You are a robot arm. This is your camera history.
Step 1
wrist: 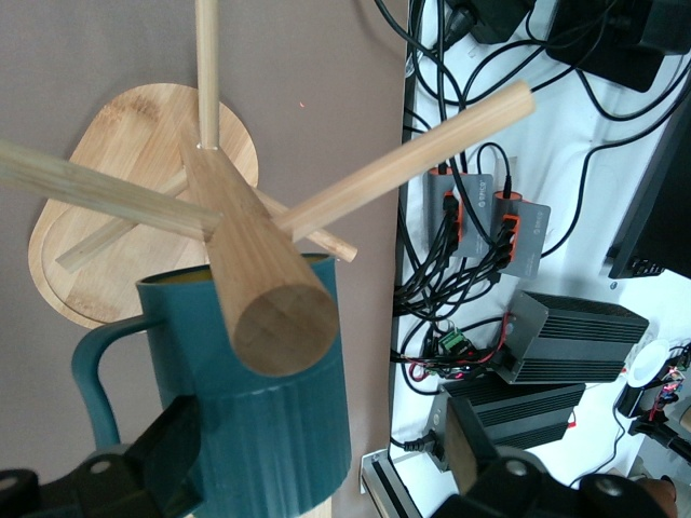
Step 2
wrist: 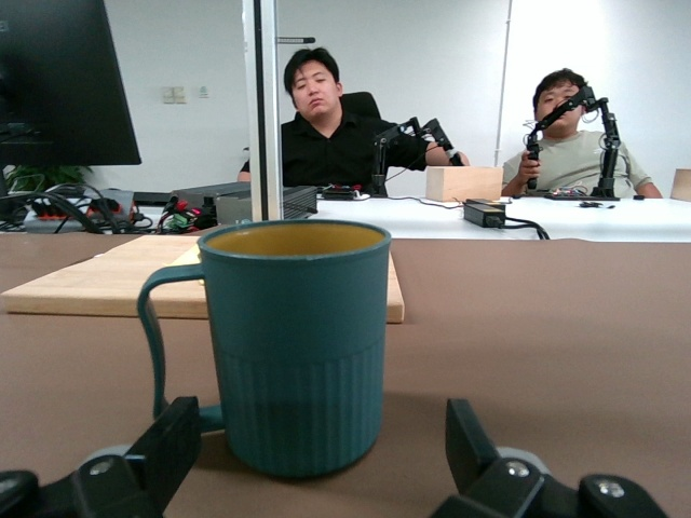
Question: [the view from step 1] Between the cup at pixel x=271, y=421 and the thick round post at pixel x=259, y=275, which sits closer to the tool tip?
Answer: The cup.

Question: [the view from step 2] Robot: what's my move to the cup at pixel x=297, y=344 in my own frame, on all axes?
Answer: 9 millimetres left, then 33 millimetres up, then 7 millimetres back.

